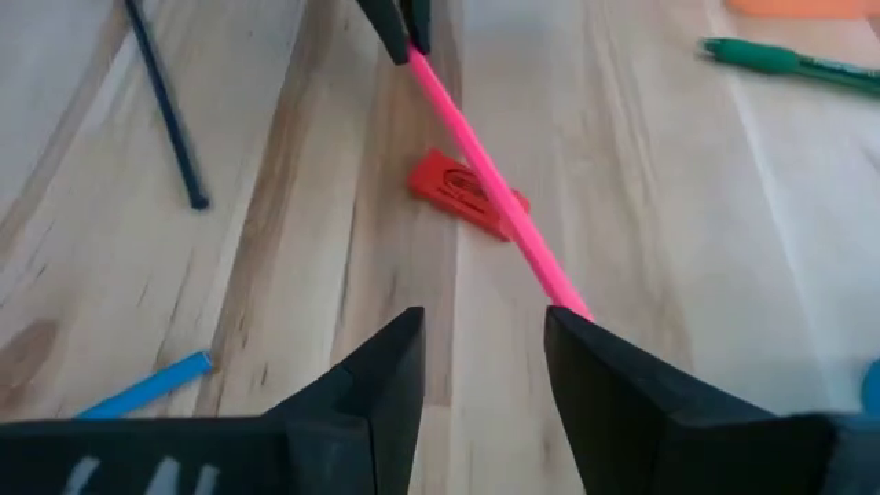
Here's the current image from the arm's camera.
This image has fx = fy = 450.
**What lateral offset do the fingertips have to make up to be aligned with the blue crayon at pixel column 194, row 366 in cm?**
9.9 centimeters left

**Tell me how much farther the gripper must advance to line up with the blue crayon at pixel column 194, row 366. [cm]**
3.3 centimeters

